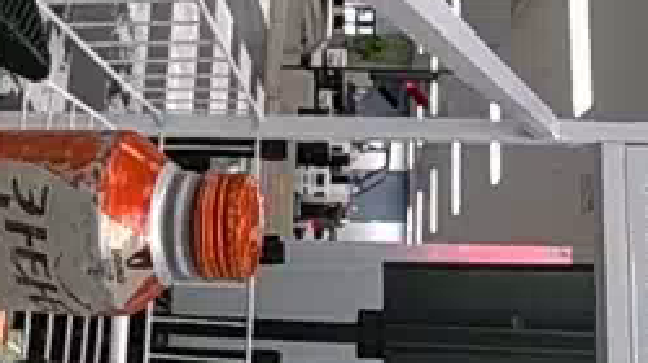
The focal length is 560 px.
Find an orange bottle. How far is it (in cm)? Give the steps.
Pixel: (45, 221)
Opposite edges: (58, 133), (58, 309)
Span in pixels = 309 − 133 = 176 px
Physical span ≈ 5.9 cm
Depth = focal length × physical span ÷ span in pixels = 560 × 5.9 ÷ 176 = 18.8 cm
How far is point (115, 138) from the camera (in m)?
0.185
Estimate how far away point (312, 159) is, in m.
7.972
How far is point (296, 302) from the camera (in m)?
2.000
